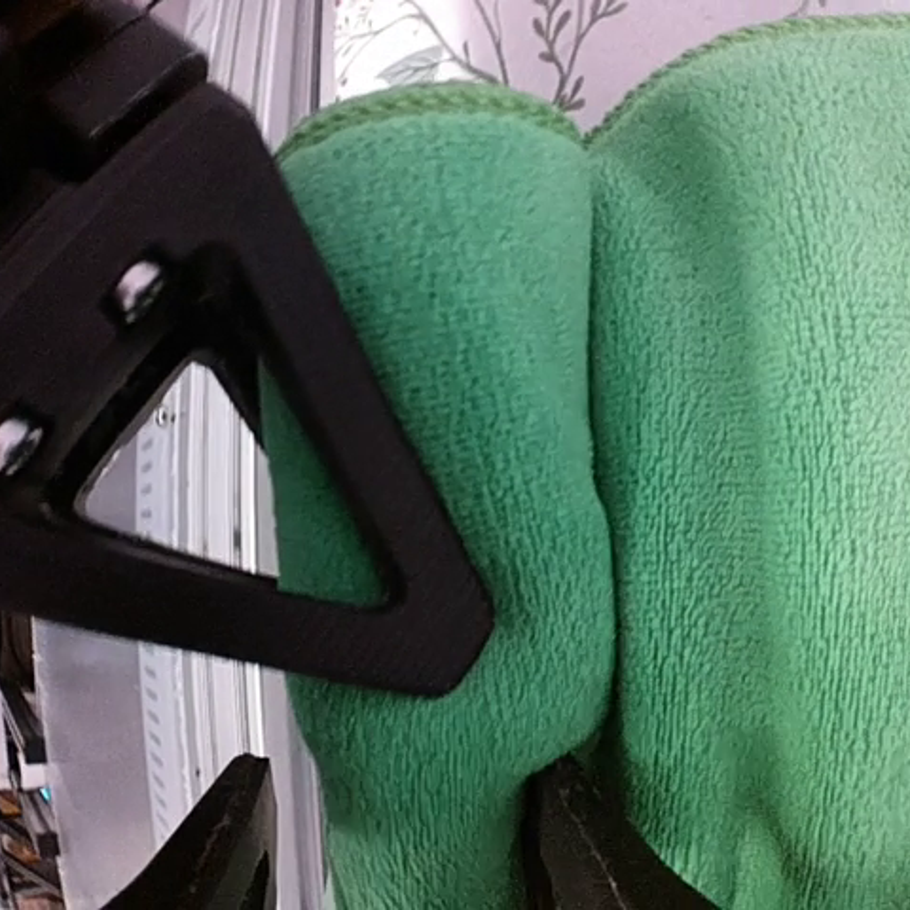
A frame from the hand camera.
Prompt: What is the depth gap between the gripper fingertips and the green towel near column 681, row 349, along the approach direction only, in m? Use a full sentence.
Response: Counting only the direction the gripper points, the green towel near column 681, row 349 is ahead of the jaw tips by 0.017 metres.

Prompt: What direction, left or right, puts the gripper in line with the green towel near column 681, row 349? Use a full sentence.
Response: Compared with the jaws, the green towel near column 681, row 349 is off to the right.

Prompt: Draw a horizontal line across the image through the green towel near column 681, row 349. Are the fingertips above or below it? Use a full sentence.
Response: In the image, the fingertips are below the green towel near column 681, row 349.

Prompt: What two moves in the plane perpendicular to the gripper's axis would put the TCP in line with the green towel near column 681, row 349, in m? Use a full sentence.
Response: The sideways and vertical offset from the gripper's axis to the green towel near column 681, row 349 is 0.038 metres to the right and 0.065 metres up.

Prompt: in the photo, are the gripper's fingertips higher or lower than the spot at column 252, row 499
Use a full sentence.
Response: The gripper's fingertips are lower in the photo.

